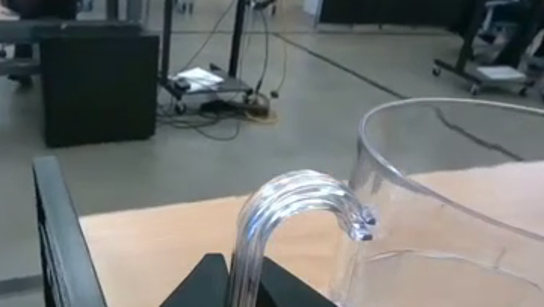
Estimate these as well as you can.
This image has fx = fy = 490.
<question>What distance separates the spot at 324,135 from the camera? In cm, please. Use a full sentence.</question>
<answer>The depth of the spot at 324,135 is 271 cm.</answer>
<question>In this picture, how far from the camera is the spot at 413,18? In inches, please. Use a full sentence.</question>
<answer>The range from the camera to the spot at 413,18 is 184 in.</answer>
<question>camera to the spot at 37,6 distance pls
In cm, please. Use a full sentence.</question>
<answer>The spot at 37,6 sits 217 cm from the camera.</answer>
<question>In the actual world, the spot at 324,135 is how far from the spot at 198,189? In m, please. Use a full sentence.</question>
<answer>Measured in 3D, the distance from the spot at 324,135 to the spot at 198,189 is 0.93 m.</answer>
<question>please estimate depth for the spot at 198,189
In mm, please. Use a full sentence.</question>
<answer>The estimated depth of the spot at 198,189 from the camera is 2020 mm.</answer>
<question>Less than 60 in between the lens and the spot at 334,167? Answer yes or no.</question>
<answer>No</answer>
